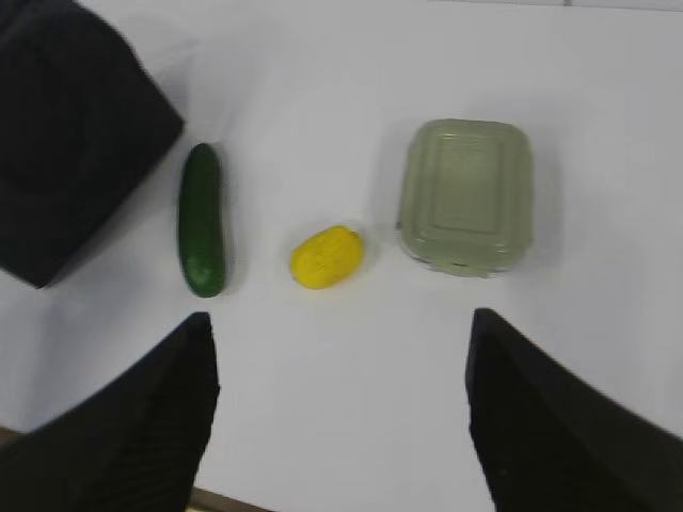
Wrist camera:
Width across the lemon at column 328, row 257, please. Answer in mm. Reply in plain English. For the lemon at column 328, row 257, the width is 47mm.
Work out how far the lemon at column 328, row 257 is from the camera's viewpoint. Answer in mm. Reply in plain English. In camera coordinates, the lemon at column 328, row 257 has a depth of 443mm.
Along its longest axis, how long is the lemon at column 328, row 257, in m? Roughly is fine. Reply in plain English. A ruler laid along the lemon at column 328, row 257 would read about 0.07m.
